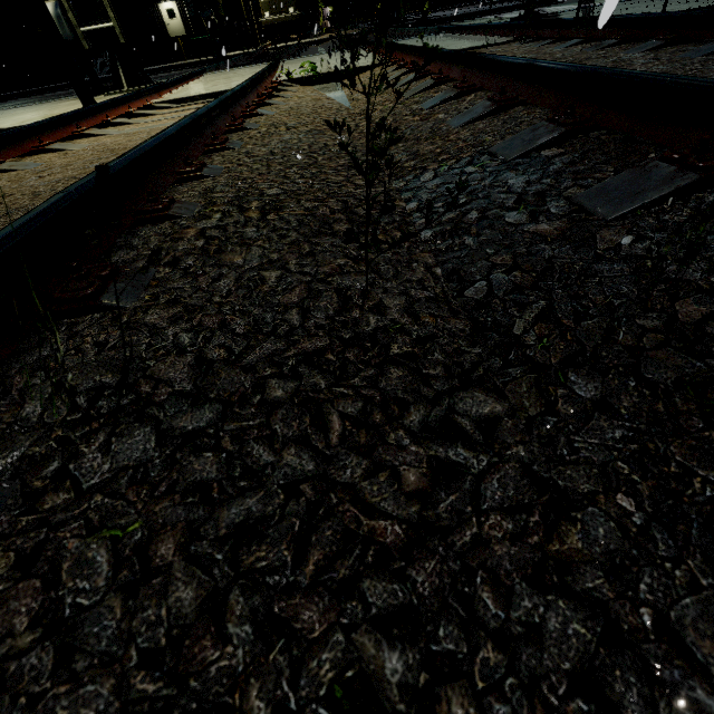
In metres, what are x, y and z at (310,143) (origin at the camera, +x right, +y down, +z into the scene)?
(-0.33, -1.50, 2.51)

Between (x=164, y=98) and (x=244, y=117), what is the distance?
3.95 m

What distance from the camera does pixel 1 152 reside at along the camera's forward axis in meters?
3.21

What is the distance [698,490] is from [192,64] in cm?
2889

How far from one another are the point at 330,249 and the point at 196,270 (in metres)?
0.46

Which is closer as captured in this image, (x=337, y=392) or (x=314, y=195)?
(x=337, y=392)

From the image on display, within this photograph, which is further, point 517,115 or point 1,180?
point 1,180

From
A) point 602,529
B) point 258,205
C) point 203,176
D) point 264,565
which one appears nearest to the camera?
point 264,565

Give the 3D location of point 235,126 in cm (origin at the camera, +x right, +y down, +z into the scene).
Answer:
(-97, -184, 285)

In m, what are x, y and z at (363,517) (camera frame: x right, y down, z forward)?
(0.01, 0.26, 0.58)

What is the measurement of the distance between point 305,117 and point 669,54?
10.2 feet

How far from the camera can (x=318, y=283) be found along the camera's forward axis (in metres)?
1.11

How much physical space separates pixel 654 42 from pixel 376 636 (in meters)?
5.04

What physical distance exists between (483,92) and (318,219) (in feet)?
7.01

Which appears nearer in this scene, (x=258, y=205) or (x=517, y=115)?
(x=258, y=205)

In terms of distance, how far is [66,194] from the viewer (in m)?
1.19

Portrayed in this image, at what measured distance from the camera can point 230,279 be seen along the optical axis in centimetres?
112

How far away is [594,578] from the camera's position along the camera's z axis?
526mm

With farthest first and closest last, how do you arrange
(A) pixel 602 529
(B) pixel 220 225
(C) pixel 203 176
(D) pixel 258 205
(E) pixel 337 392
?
(C) pixel 203 176 > (D) pixel 258 205 > (B) pixel 220 225 > (E) pixel 337 392 > (A) pixel 602 529

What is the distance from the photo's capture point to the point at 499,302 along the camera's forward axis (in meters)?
1.02

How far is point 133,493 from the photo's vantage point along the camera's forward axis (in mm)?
603

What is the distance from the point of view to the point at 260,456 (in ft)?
2.17

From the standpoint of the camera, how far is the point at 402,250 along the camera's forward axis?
4.25 feet
